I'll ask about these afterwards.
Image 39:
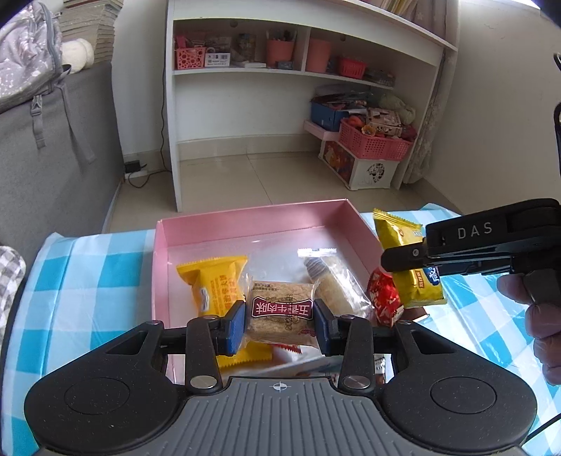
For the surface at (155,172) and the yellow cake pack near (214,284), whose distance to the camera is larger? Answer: surface at (155,172)
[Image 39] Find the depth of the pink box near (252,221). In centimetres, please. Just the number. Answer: 32.8
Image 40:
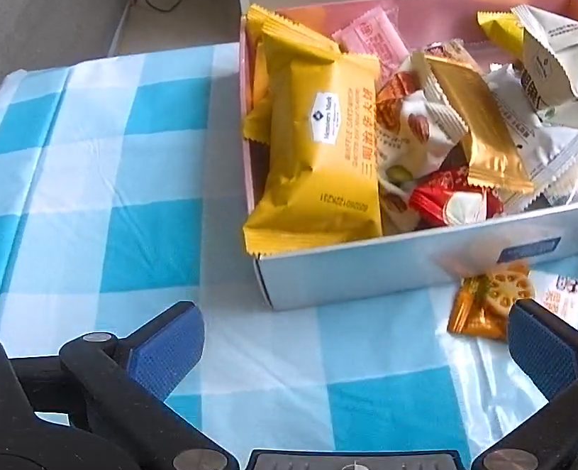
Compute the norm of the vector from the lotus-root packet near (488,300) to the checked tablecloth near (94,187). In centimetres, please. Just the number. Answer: 23.0
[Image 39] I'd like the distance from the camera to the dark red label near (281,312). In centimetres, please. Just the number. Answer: 13.2
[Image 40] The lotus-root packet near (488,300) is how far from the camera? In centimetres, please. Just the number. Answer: 23.3
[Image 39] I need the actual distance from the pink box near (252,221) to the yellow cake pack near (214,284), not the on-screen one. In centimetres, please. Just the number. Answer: 12.3
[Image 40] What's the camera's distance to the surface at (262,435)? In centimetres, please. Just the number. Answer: 21.6
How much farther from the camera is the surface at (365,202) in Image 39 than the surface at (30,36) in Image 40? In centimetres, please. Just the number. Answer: 51.2
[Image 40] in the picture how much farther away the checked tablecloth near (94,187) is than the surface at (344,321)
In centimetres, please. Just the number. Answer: 6.1
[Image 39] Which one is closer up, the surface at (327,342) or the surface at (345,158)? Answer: surface at (327,342)
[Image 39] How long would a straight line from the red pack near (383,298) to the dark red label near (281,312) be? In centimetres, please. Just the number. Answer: 15.7
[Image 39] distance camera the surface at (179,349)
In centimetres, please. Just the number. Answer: 8.6
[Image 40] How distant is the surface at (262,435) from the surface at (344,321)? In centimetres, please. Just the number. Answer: 6.6
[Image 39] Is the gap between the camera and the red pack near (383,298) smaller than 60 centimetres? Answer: yep
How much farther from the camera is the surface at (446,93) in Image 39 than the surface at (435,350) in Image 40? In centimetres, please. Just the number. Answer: 54.1
